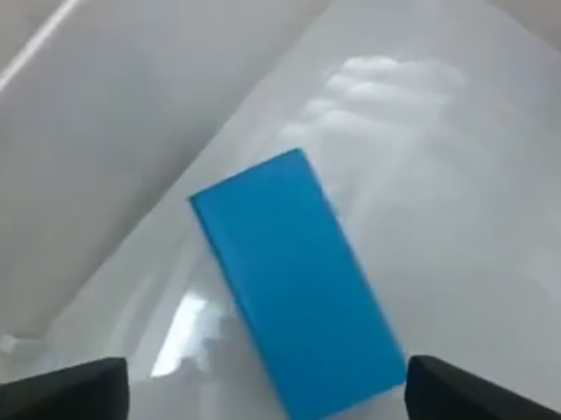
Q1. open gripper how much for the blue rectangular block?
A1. Looks like 2.8 cm.

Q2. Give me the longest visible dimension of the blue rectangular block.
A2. Estimated 5.9 cm.

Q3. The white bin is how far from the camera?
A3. Around 11.4 cm.

